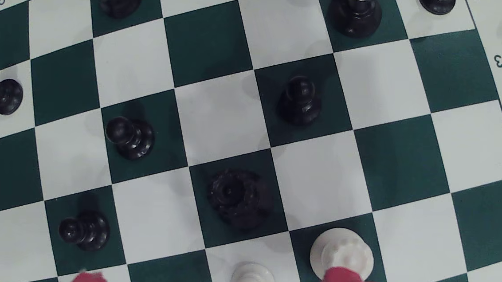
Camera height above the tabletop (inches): 9.5
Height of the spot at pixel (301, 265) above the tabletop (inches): 0.0
